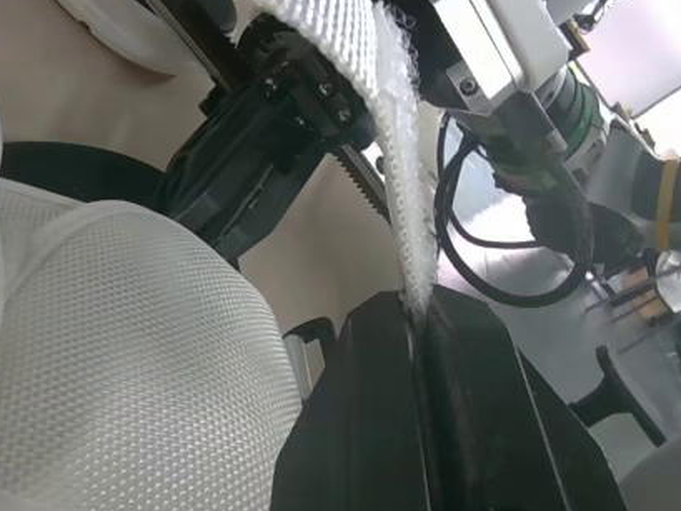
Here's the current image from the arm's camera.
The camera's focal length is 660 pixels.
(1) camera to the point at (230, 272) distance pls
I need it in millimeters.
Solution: around 174 millimeters
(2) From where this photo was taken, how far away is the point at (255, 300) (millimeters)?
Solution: around 175 millimeters
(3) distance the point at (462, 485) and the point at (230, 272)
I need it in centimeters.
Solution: around 12.3 centimeters
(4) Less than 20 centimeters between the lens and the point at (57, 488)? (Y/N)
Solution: Y
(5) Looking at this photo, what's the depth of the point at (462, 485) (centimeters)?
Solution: around 5.9 centimeters
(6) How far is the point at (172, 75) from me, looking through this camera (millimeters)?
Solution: around 304 millimeters
